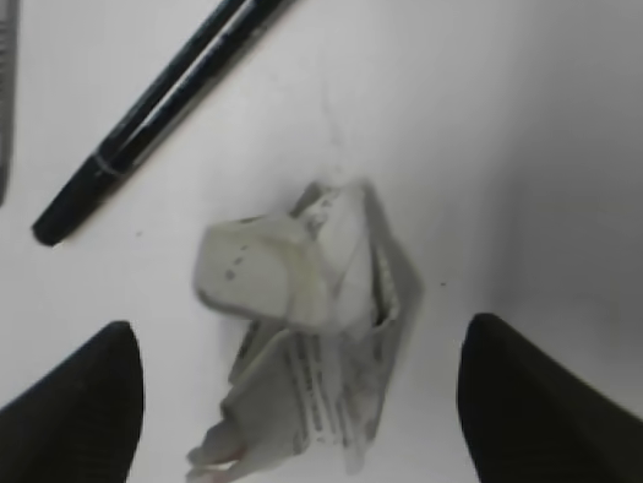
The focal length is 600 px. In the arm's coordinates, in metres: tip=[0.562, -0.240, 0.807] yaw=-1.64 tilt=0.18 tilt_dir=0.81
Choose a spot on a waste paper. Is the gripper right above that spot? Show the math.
Waste paper: at (306, 336)
Going straight down, the gripper lands at: (306, 350)
Error right in the image ~ 0.001 m
Error up in the image ~ 0.004 m
Image right, in the arm's axes = (cos(yaw), sin(yaw)) = (cos(-1.64), sin(-1.64)) = (-0.069, -0.998)
Image up, in the arm's axes = (-sin(yaw), cos(yaw)) = (0.998, -0.069)
Move = error right * image right + error up * image up = 0.001 * (-0.069, -0.998) + 0.004 * (0.998, -0.069) = (0.004, -0.001) m
Goal = tip + move = (0.562, -0.240) + (0.004, -0.001) = (0.566, -0.241) m
Length of the move = sqrt(0.004**2 + (-0.001)**2) = 0.004 m
Lined up (within 0.02 m)? 0.004 < 0.02, so yes
